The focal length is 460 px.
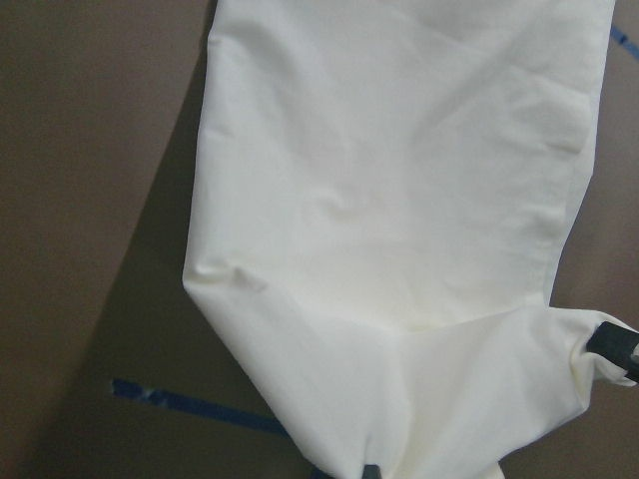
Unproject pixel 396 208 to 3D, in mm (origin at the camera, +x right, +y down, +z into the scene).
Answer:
(55, -24, 331)

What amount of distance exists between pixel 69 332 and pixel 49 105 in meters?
0.13

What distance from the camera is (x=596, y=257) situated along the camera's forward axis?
424 mm

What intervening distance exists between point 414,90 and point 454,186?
0.247 ft

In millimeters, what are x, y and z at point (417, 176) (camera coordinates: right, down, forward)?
(70, -48, 334)

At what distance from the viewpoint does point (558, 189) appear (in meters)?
0.39

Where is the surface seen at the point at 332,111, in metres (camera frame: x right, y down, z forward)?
(0.009, -0.087, 0.309)

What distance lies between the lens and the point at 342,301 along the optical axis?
0.32m

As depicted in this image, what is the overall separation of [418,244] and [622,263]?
0.770 ft

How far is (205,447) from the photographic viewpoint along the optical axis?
302 millimetres

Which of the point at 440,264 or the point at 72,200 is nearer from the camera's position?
the point at 72,200

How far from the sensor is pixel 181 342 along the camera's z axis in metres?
0.29

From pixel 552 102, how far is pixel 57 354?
0.40 meters

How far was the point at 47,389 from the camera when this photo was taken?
26.7 cm

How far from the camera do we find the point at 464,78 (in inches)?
13.48

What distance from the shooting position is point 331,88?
30.8 cm

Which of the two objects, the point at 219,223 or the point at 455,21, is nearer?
the point at 219,223

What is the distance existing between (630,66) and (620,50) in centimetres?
1.9

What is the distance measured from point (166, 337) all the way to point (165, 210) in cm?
7.9

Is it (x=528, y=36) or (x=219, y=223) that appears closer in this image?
(x=219, y=223)

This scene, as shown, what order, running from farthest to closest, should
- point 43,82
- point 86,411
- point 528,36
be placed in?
point 528,36
point 86,411
point 43,82

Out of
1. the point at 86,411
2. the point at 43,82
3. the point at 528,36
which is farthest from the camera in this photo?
the point at 528,36

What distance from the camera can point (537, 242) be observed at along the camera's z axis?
38.6 cm
